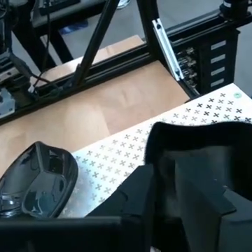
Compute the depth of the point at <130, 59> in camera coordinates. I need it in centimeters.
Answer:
60.1 centimeters.
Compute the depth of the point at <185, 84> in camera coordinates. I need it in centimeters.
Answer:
50.7 centimeters.
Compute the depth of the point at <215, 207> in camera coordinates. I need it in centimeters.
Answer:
6.0 centimeters.
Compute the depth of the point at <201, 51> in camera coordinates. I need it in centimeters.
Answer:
60.1 centimeters.
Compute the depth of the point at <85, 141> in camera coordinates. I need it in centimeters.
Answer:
47.3 centimeters.
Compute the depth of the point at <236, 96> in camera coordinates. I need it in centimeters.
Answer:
26.0 centimeters.
